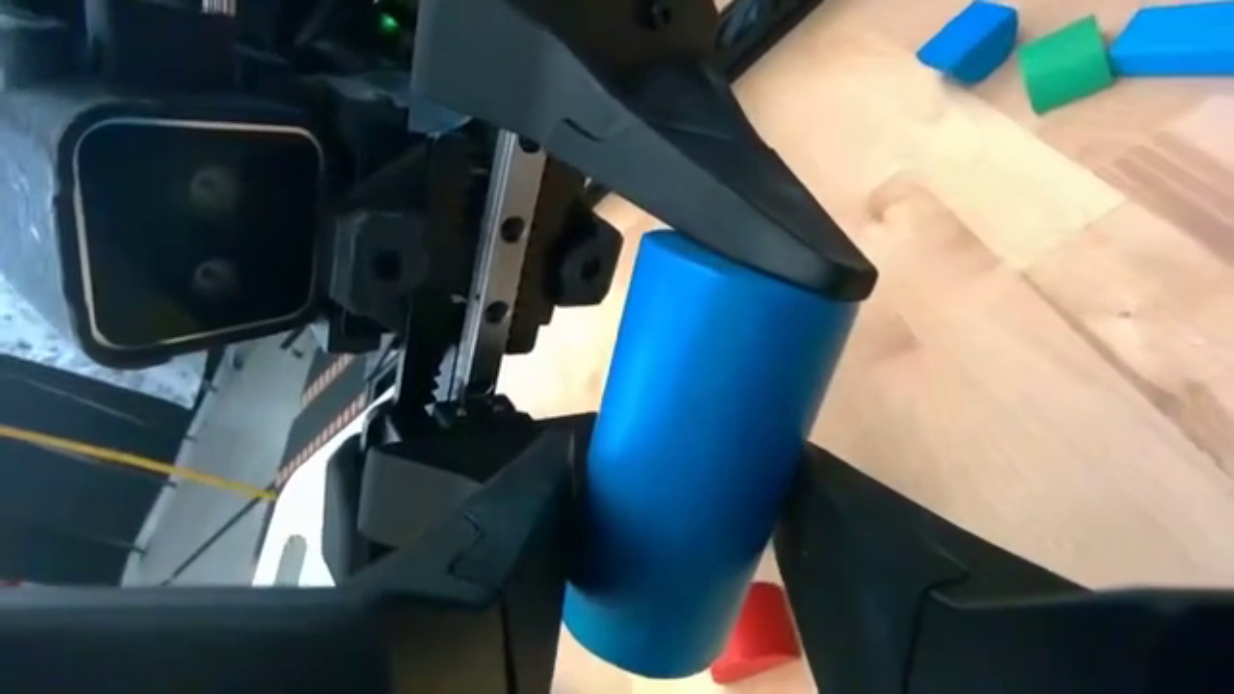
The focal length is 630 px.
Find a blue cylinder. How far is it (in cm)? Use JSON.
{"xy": [729, 338], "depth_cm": 7.6}
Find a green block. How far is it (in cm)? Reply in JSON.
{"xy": [1065, 60], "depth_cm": 27.3}
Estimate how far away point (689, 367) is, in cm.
7.8
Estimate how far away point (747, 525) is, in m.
0.09
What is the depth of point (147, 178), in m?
0.11
